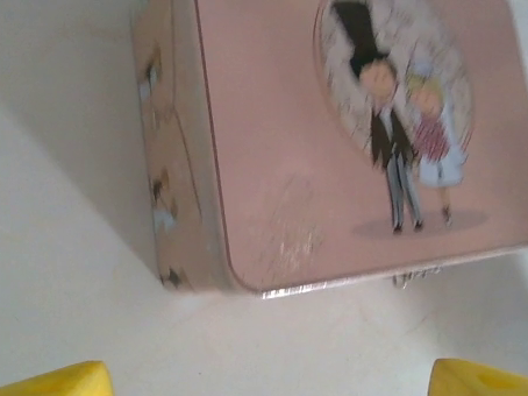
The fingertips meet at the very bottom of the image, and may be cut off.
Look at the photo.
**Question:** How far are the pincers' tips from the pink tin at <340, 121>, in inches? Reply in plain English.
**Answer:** The gap from the gripper tips to the pink tin at <340, 121> is around 5.8 in.

